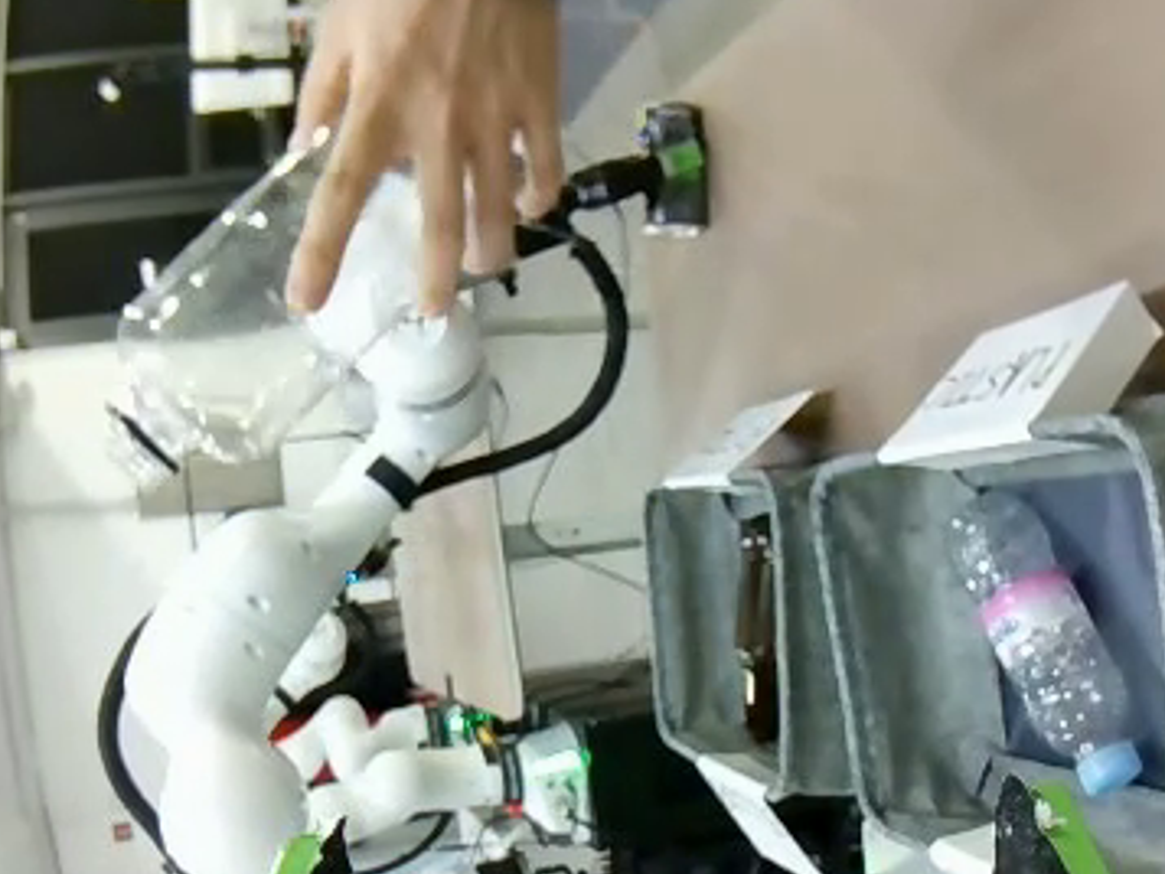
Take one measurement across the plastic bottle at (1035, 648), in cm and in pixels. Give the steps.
Real size ≈ 5.0 cm
Endpoints: (1004, 665), (1091, 619)
Size in the image = √((1091 − 1004)² + (665 − 619)²) = 98 px
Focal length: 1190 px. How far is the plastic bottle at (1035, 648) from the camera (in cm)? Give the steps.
Depth = focal length × real size / size in the image = 1190 × 5.0 / 98 = 60.7 cm
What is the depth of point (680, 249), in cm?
111.0
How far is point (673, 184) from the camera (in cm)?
92.3
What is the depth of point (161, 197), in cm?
451.5
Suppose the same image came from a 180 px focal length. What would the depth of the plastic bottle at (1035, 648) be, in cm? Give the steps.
Depth = focal length × real size / size in the image = 180 × 5.0 / 98 = 9.2 cm
